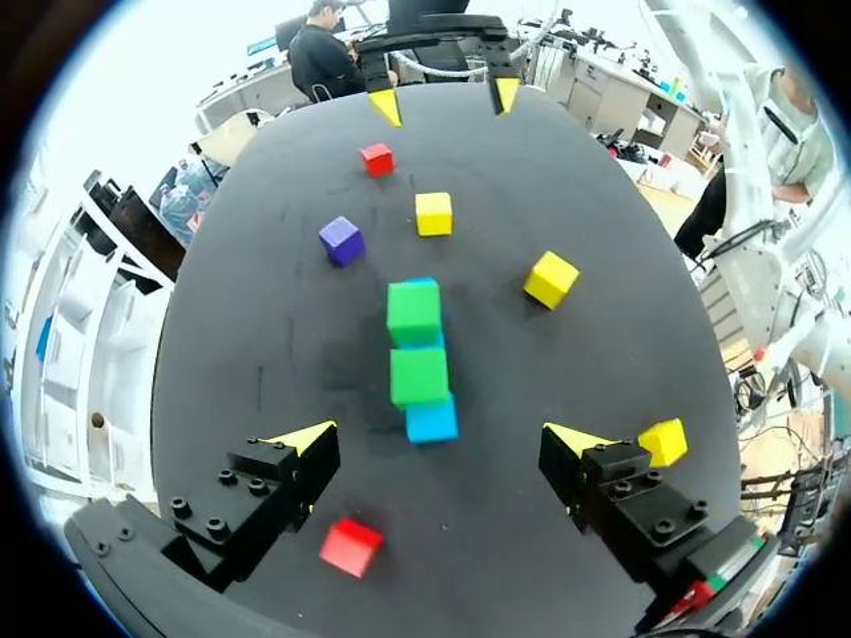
Q1. If a robot cleared objects in order of distance from the camera, nearest first, would the small purple cube at (x=341, y=238) be cleared before the red cube at (x=353, y=544)? Format: JSON
A1. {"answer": "no"}

Q2. A shout from the camera bounces off each object. Which of the green cube at (x=418, y=371) or the small purple cube at (x=341, y=238) sends its echo back quicker? Format: JSON
A2. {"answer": "the green cube"}

Q3. Is it true that the yellow cube at (x=553, y=275) is closer to the camera than the red cube at (x=353, y=544)? Format: JSON
A3. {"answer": "no"}

Q4. If the wrist rolled 180 degrees so the camera is upside down, would the red cube at (x=353, y=544) show up to the right or left of the yellow cube at (x=553, y=275)? Format: JSON
A4. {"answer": "right"}

Q5. Should I tell a person facing the camera to turn to their right from the yellow cube at (x=553, y=275) to find the green cube at (x=418, y=371)? Format: JSON
A5. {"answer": "yes"}

